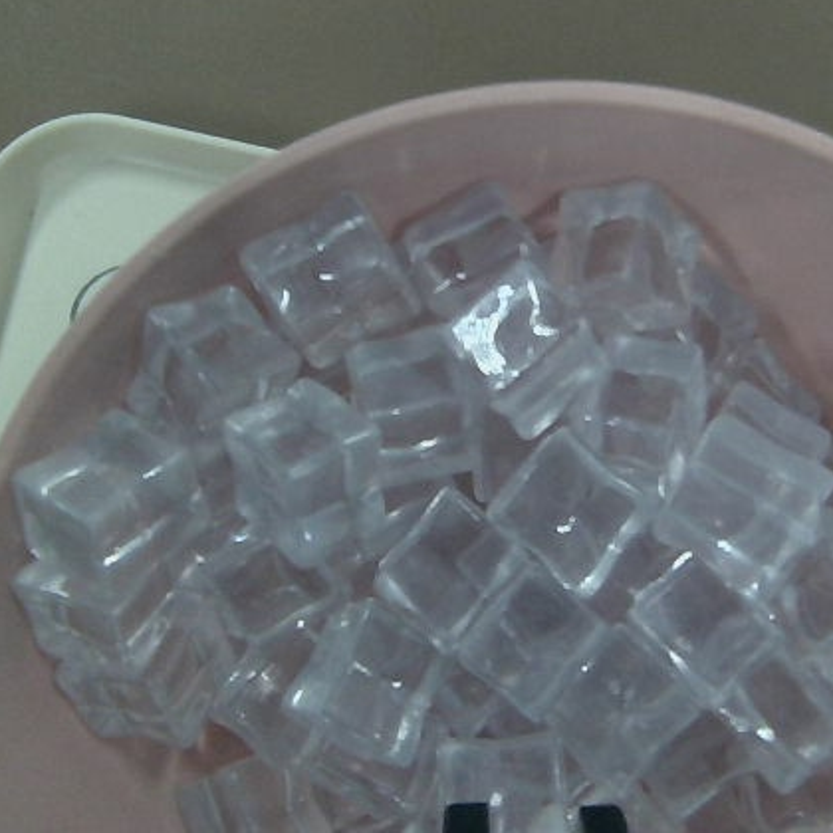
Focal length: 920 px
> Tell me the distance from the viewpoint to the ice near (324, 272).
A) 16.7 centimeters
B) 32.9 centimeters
A)
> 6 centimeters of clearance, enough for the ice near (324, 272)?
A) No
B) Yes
B)
